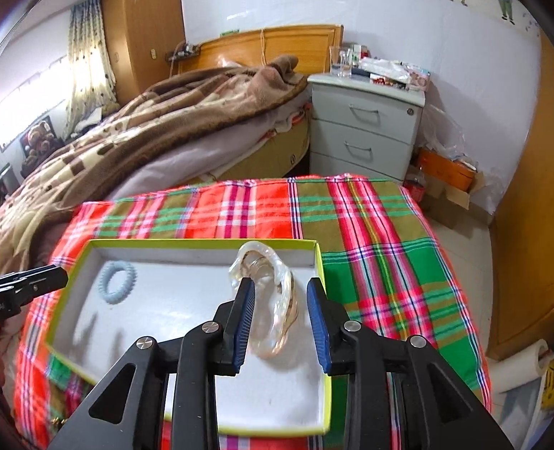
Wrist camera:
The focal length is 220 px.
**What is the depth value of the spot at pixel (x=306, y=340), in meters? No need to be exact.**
about 0.16 m

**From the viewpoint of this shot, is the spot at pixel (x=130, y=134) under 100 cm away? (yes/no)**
yes

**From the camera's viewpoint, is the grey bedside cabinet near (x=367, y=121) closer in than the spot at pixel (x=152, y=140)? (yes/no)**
no

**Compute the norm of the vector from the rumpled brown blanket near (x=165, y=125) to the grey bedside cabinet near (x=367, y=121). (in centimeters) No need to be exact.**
about 62 cm

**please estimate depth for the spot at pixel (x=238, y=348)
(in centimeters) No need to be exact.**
about 7 cm

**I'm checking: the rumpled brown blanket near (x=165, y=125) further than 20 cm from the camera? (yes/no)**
yes

